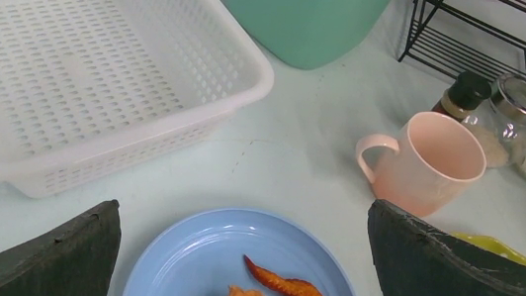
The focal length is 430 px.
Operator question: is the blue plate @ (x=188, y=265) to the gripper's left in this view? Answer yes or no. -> Yes.
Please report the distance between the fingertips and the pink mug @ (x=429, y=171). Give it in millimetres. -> 305 mm in a straight line.
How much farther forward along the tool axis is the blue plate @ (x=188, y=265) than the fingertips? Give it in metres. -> Roughly 0.084 m.
